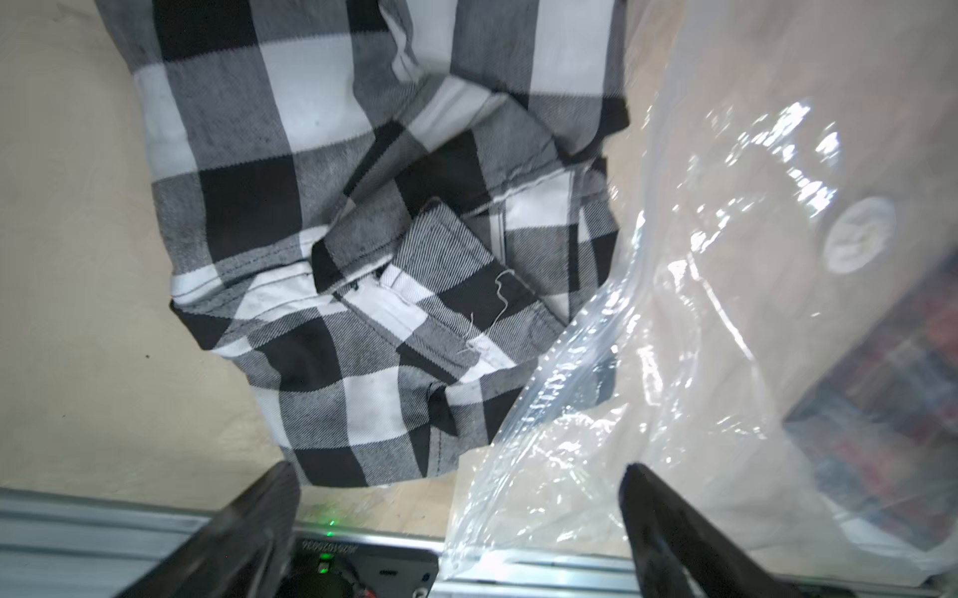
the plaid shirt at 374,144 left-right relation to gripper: left
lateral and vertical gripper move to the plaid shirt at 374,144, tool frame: 4 centimetres to the left, 8 centimetres up
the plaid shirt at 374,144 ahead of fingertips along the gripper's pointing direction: 11 centimetres
